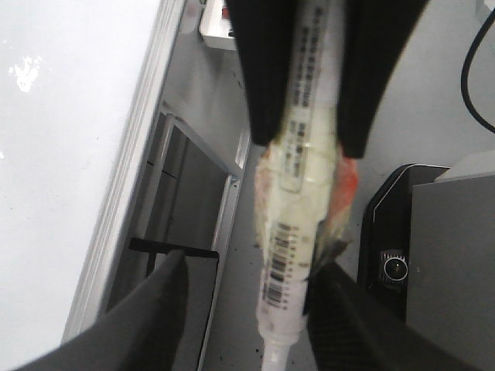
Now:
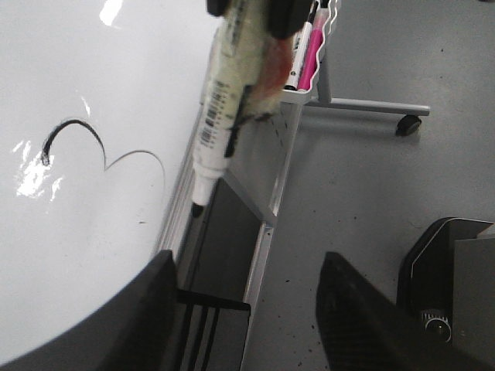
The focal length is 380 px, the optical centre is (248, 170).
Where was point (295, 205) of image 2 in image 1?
hidden
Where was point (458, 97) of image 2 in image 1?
[423, 45]
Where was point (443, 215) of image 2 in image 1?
[404, 162]
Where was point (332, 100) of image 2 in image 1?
hidden
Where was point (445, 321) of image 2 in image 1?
[403, 259]
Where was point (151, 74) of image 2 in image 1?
[89, 22]
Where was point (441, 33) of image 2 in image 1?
out of view
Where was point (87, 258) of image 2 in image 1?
[34, 211]
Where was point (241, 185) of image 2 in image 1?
[202, 137]
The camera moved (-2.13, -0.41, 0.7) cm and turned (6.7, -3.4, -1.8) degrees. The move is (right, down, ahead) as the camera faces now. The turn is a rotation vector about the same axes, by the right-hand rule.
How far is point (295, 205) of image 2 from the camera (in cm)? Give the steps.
In image 1: hidden, so can't triangulate
Estimated depth ≈ 110.5 cm
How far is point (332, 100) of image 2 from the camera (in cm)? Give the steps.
In image 1: hidden, so can't triangulate
Estimated depth ≈ 113.9 cm
